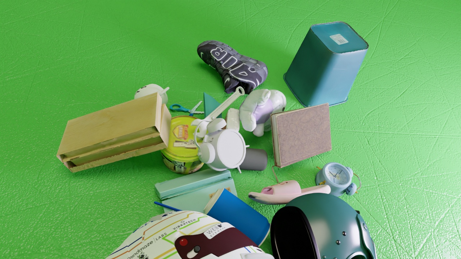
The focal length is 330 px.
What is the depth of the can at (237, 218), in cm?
76.0
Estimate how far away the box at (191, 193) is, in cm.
82.3
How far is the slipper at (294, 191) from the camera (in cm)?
82.8
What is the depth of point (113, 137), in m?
0.749
